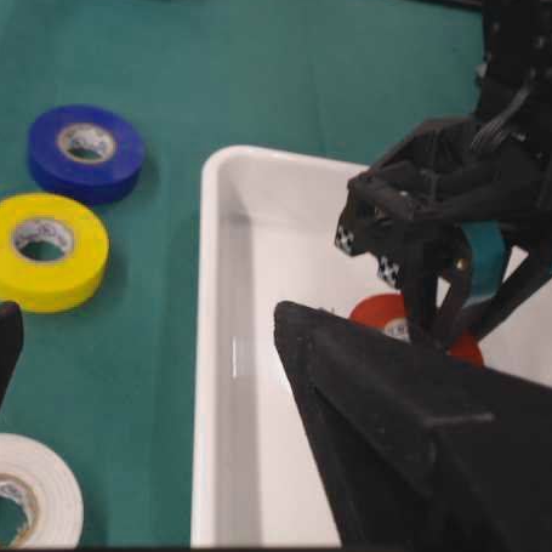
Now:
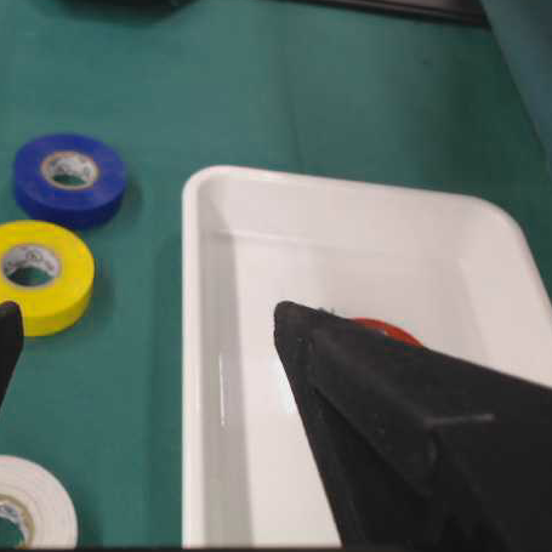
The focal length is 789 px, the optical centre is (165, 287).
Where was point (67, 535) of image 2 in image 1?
[72, 520]
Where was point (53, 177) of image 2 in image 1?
[69, 150]
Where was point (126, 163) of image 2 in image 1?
[144, 138]
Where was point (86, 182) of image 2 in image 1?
[102, 156]
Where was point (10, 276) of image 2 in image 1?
[21, 249]
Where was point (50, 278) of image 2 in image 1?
[62, 253]
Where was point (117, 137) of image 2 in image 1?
[135, 112]
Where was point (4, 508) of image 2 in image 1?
[8, 489]
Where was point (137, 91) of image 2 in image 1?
[158, 65]
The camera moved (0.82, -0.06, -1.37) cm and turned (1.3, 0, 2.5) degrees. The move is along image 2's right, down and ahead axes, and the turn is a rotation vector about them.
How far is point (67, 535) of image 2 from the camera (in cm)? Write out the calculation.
In image 1: (72, 520)
Lens distortion: small
Corrected for the turn = (72, 520) rotated by (-1.3, 0, -2.5) degrees = (82, 543)
Parallax in x = 82 - 67 = 15 px
Pixels from centre = 82 - 165 = -83 px
Depth = (focal length * move right - pixels from centre * move ahead) / parallax = (789 * 0.82 - (-83) * (-1.37)) / 15 = (646.98 - 113.71) / 15 = 533.27 / 15 = 35.6 cm
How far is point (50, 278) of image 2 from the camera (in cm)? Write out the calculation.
In image 1: (62, 253)
Lens distortion: small
Corrected for the turn = (62, 253) rotated by (-1.3, 0, -2.5) degrees = (61, 275)
Parallax in x = 61 - 50 = 11 px
Pixels from centre = 61 - 165 = -104 px
Depth = (focal length * move right - pixels from centre * move ahead) / parallax = (789 * 0.82 - (-104) * (-1.37)) / 11 = (646.98 - 142.48) / 11 = 504.5 / 11 = 45.9 cm
